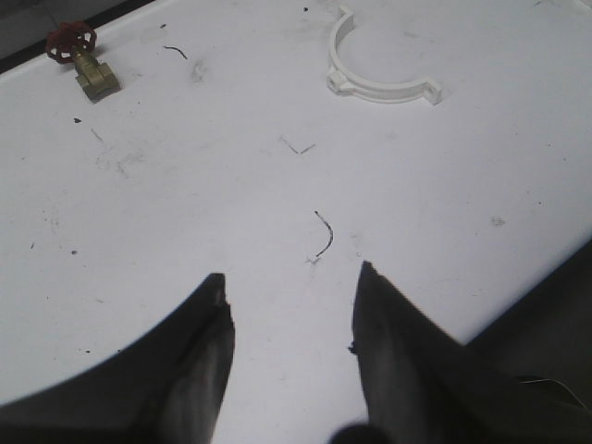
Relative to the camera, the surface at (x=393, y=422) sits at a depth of 9.1 cm.
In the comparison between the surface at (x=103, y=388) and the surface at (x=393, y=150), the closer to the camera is the surface at (x=103, y=388).
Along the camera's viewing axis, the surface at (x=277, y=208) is 39.2 cm out.
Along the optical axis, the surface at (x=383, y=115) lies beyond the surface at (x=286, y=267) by 7.1 cm.
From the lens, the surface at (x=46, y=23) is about 49.2 cm away.
